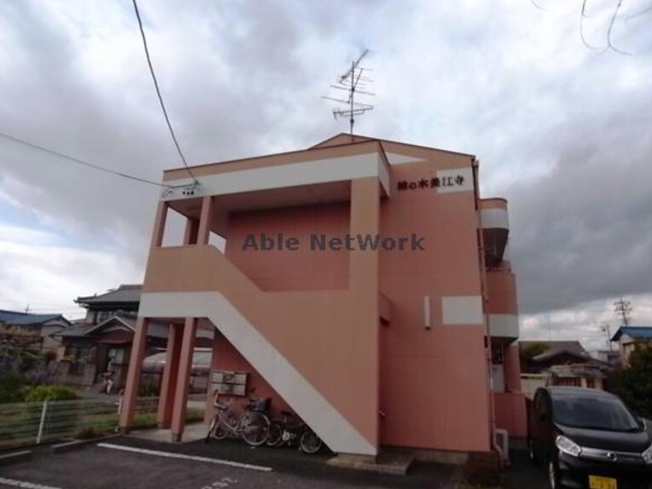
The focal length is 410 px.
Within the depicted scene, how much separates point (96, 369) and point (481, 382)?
20.1 meters

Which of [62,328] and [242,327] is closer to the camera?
[242,327]

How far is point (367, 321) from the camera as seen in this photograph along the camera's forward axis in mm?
6929

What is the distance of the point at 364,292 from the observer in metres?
7.08

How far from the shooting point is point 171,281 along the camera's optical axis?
28.5 ft

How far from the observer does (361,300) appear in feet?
23.2

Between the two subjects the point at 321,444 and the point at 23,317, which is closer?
the point at 321,444

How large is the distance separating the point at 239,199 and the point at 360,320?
13.8 feet

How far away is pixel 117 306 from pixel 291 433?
22475 millimetres

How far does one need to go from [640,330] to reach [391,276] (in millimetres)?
27335

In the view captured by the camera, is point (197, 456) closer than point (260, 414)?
Yes

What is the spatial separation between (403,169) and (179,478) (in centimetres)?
702

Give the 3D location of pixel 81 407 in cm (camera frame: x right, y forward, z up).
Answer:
(-470, 795, -313)

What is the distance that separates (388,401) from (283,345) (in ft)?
7.78

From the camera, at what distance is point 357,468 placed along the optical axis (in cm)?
631

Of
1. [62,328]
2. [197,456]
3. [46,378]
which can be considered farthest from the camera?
[62,328]

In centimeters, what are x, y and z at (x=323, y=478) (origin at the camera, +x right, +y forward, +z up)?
(-4, 587, -336)

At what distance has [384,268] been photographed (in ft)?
28.1

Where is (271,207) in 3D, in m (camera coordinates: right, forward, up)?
(-1.32, 9.89, 0.89)

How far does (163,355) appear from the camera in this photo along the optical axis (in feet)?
65.1

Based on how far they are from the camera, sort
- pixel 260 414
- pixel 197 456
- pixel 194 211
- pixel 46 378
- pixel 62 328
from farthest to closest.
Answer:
1. pixel 62 328
2. pixel 46 378
3. pixel 194 211
4. pixel 260 414
5. pixel 197 456

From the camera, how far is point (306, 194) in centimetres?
894

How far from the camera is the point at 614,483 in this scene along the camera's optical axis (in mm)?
4956
